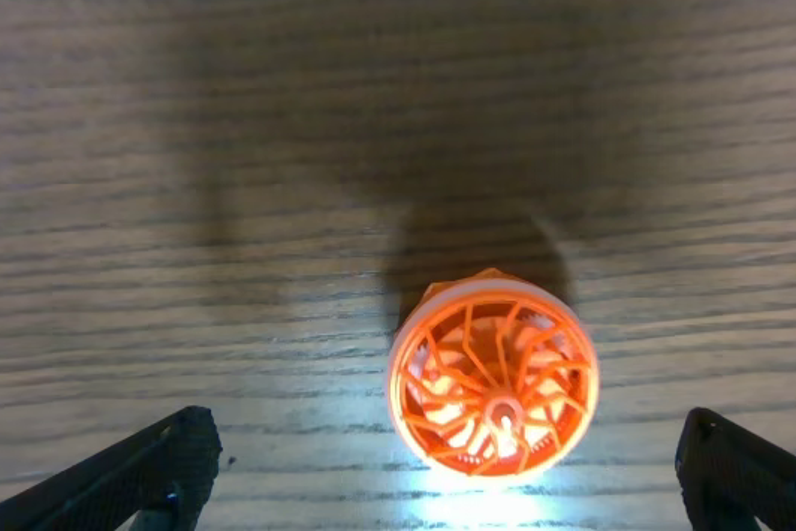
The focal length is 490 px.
In the pointing direction, the distance still to close between the jaws and the orange round toy located at column 493, row 367 is 2.2 centimetres.
With respect to the gripper tips, the lateral displacement of the orange round toy located at column 493, row 367 is 1.4 centimetres to the right.
